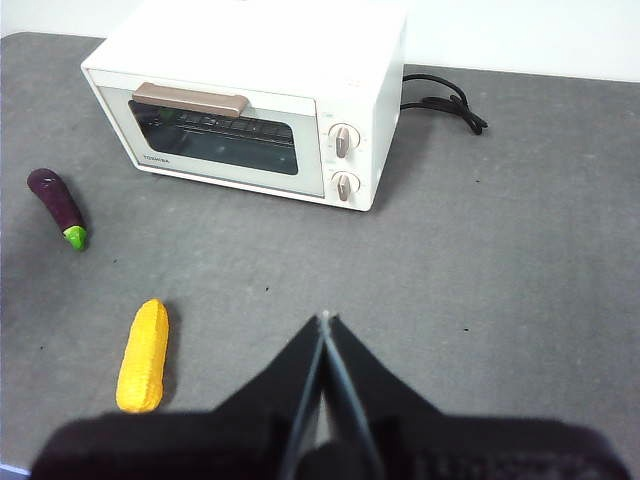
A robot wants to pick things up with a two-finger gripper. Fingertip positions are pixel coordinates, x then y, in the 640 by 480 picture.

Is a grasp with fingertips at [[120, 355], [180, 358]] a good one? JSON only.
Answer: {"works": true}

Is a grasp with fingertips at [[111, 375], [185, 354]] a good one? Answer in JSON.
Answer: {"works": true}

